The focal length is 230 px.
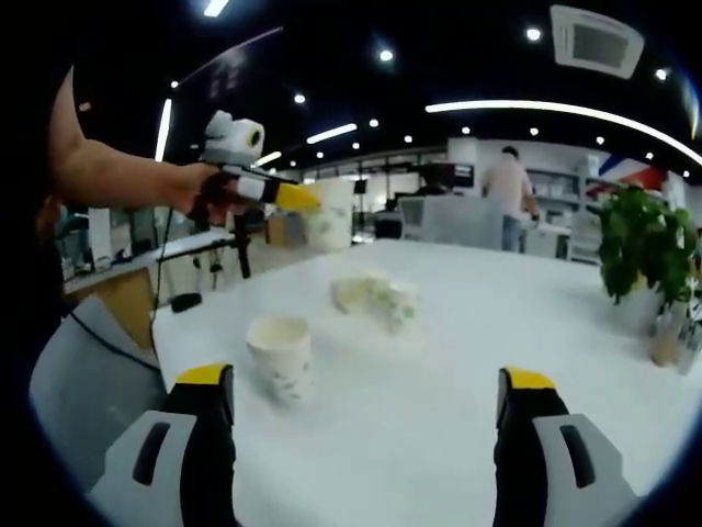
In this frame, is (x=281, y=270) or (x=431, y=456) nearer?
(x=431, y=456)

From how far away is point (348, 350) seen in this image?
34.4 cm

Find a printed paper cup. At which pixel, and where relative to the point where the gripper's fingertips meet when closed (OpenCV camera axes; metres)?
(279,352), offset (-0.091, 0.027, 0.075)

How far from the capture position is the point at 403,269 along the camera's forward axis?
0.750m

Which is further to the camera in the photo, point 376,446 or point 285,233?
point 285,233

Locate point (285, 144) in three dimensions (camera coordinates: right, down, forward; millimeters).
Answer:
(-1914, -3058, 5000)

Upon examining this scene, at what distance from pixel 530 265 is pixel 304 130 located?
5.114m

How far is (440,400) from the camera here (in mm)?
231

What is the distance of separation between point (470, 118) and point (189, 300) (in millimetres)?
5357

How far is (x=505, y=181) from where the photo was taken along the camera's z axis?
187.6 cm

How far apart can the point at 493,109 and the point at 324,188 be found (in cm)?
506.8

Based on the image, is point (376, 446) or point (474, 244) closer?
point (376, 446)

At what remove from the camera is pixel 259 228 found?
5663 millimetres

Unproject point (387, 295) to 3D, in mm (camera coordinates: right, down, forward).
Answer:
(41, 47, 375)

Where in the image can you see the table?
[460, 439]

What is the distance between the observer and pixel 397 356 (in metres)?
0.325

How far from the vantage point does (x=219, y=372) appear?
0.285ft

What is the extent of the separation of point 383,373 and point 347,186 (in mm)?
242

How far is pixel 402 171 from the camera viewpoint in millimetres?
5565

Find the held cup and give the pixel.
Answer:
(328, 214)

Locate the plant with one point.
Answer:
(641,246)
